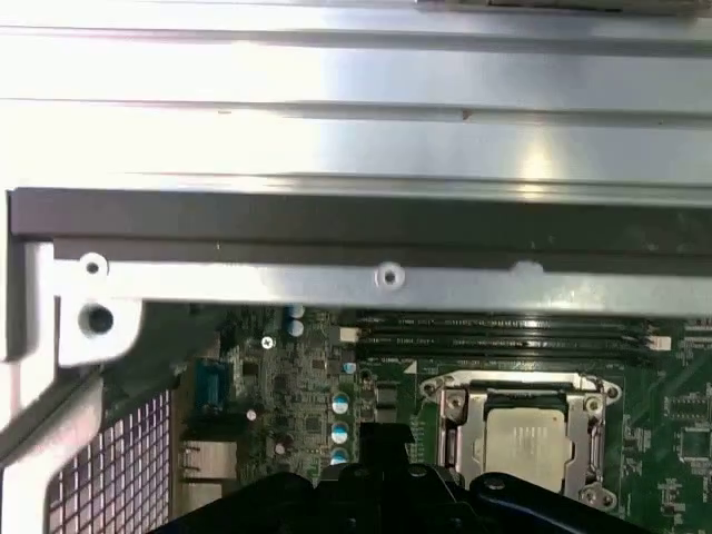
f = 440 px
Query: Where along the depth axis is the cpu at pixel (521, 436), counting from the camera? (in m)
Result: 0.219 metres
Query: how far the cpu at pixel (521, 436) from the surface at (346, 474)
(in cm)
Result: 14.1 centimetres
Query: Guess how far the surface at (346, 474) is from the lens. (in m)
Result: 0.112 metres
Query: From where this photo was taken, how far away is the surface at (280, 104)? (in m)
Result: 0.243 metres
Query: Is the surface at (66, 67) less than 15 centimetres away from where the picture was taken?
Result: nope
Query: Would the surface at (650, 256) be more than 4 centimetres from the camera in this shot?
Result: yep
